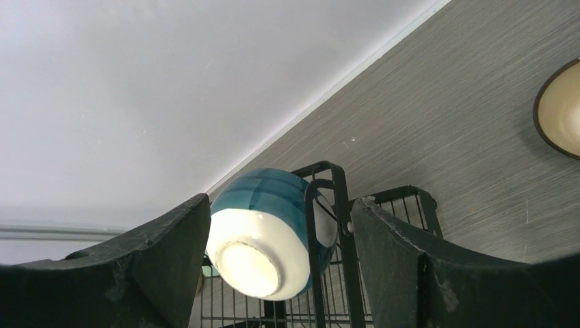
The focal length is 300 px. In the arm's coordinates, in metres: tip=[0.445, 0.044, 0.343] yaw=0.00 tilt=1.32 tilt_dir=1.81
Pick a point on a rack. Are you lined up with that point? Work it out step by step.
Rack: pixel (333, 305)
Spot straight below the gripper: (459, 246)
Error right in the picture ~ -0.189 m
Error up in the picture ~ -0.078 m
Picture right, in the arm's axes = (cos(yaw), sin(yaw)) = (cos(0.00), sin(0.00)) = (1.000, 0.000)
Picture up, in the arm's axes = (-sin(yaw), cos(yaw)) = (0.000, 1.000)
Move = error right * picture right + error up * picture up = -0.189 * (1.000, 0.000) + (-0.078) * (0.000, 1.000) = (-0.189, -0.078) m
New position = tip + move = (0.445, 0.044) + (-0.189, -0.078) = (0.256, -0.034) m
Distance to move = sqrt((-0.189)**2 + (-0.078)**2) = 0.204 m
Lined up (within 0.02 m)? 0.204 >= 0.02, so no
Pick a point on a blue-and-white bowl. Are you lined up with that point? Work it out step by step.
Blue-and-white bowl: pixel (258, 237)
Spot straight below the gripper: (459, 246)
Error right in the picture ~ -0.058 m
Error up in the picture ~ -0.009 m (as if seen from straight overhead; perspective puts the point's pixel above the landing spot)
Picture right, in the arm's axes = (cos(yaw), sin(yaw)) = (cos(0.00), sin(0.00)) = (1.000, 0.000)
Picture up, in the arm's axes = (-sin(yaw), cos(yaw)) = (0.000, 1.000)
Move = error right * picture right + error up * picture up = -0.058 * (1.000, 0.000) + (-0.009) * (0.000, 1.000) = (-0.058, -0.009) m
New position = tip + move = (0.445, 0.044) + (-0.058, -0.009) = (0.387, 0.035) m
Distance to move = sqrt((-0.058)**2 + (-0.009)**2) = 0.059 m
Lined up (within 0.02 m)? 0.059 >= 0.02, so no
